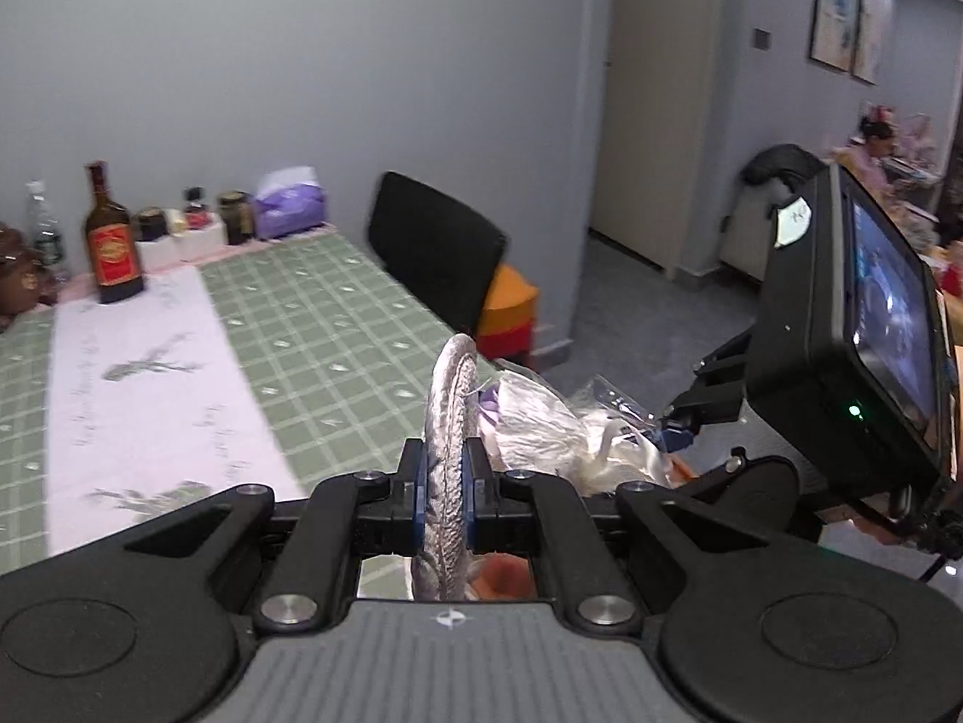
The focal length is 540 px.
Quick check: width of the purple tissue pack, in m? No need to be exact.
Answer: 0.15 meters
Estimate the camera's range to the brown bottle. (in m) No need to be exact.
Answer: 0.81 meters
Estimate depth: the purple tissue pack. (in m) No need to be exact.
Answer: 1.05 meters
Estimate the real-world distance between the purple tissue pack at (x=288, y=199) and the brown bottle at (x=114, y=262). (in m) No need to be exact.
Answer: 0.38 meters
